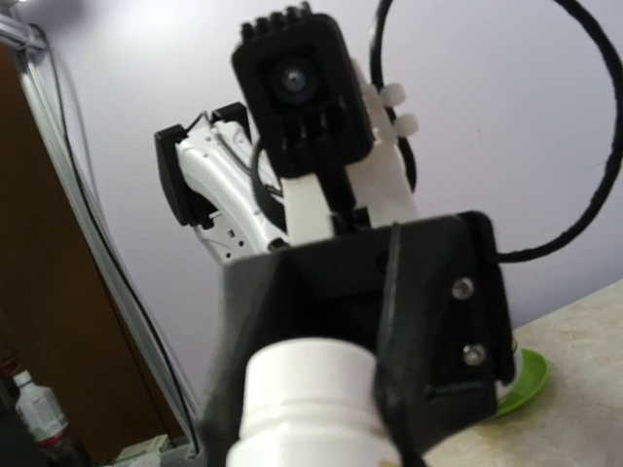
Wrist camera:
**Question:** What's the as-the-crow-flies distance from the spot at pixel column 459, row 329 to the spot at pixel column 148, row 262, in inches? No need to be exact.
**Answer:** About 28 in.

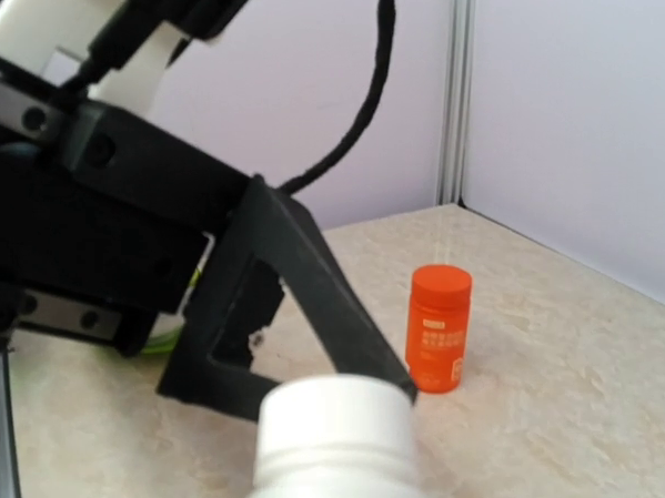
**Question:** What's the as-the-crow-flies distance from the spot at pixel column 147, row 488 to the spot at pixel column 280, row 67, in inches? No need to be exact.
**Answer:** About 23 in.

